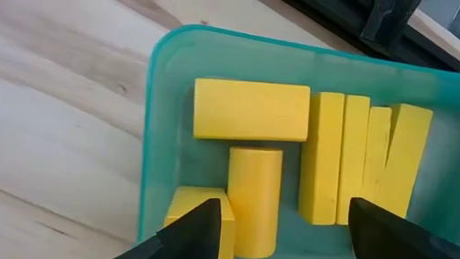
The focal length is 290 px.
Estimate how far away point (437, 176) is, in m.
0.201
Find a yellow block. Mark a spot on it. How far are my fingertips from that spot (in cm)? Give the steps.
Where the fingertips would meet: pixel (283, 212), depth: about 10.9 cm
Yellow block: pixel (245, 110), depth: about 14.1 cm
Ahead = object depth - fingertip depth = 14.1 - 10.9 = 3.2 cm
Right of the fingertips: about -1.5 cm
Down from the fingertips: about -4.4 cm
Total distance = sqrt(ahead^2 + right^2 + down^2) = sqrt(3.2^2 + (-1.5)^2 + (-4.4)^2) = 5.6 cm
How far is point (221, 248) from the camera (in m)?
0.123
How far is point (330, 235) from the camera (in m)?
0.202
